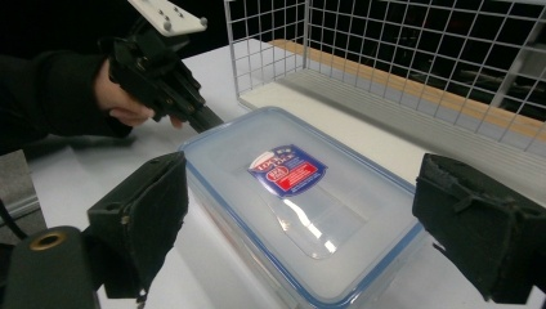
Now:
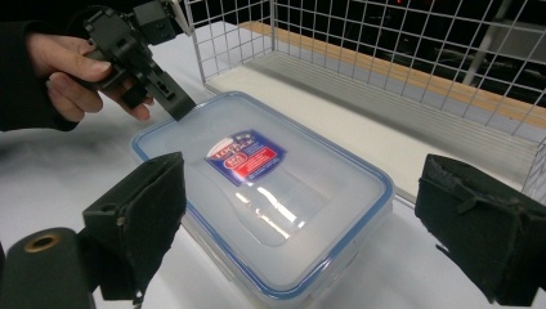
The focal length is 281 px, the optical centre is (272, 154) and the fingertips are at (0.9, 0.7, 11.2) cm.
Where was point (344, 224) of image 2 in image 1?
[388, 243]
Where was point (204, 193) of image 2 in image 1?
[247, 203]
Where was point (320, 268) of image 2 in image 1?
[363, 284]
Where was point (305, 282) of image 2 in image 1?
[349, 298]
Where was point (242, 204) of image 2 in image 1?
[285, 215]
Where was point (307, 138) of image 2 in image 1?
[345, 155]
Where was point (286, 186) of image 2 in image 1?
[326, 201]
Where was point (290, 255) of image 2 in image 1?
[333, 269]
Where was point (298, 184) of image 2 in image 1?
[337, 201]
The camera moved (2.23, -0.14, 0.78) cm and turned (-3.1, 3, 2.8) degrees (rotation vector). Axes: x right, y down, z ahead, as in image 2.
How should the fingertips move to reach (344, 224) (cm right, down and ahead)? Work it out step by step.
In image 1: (388, 243)
Lens distortion: small
With the camera's turn undone = (388, 243) rotated by (3.1, -3, -2.8) degrees = (373, 220)
Disparity in x = 373 − 344 = 29 px
Pixels from centre = 373 − 272 = 101 px
Depth = (focal length × move right − pixels from centre × move ahead) / disparity = (281 × 2.23 − 101 × 0.78) / 29 = (626.63 − 78.78) / 29 = 547.85 / 29 = 18.9 cm
Right of the camera = (x − centre x) × depth / focal length = (344 − 272) × 18.9 / 281 = 4.8 cm
Down from the camera = (y − centre y) × depth / focal length = (224 − 154) × 18.9 / 281 = 4.7 cm
Offset = (right, down, depth) − fingertips = (4.8, 4.7, 18.9) − (0.9, 0.7, 11.2) = (3.9, 4.0, 7.7) cm
Between the fingers? no
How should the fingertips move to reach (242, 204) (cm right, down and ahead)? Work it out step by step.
In image 1: (285, 215)
Lens distortion: small
With the camera's turn undone = (285, 215) rotated by (3.1, -3, -2.8) degrees = (273, 199)
Disparity in x = 273 − 242 = 31 px
Pixels from centre = 273 − 272 = 1 px
Depth = (focal length × move right − pixels from centre × move ahead) / disparity = (281 × 2.23 − 1 × 0.78) / 31 = (626.63 − 0.78) / 31 = 625.85 / 31 = 20.2 cm
Right of the camera = (x − centre x) × depth / focal length = (242 − 272) × 20.2 / 281 = -2.2 cm
Down from the camera = (y − centre y) × depth / focal length = (204 − 154) × 20.2 / 281 = 3.6 cm
Offset = (right, down, depth) − fingertips = (-2.2, 3.6, 20.2) − (0.9, 0.7, 11.2) = (-3.1, 2.9, 9.0) cm
Between the fingers? no
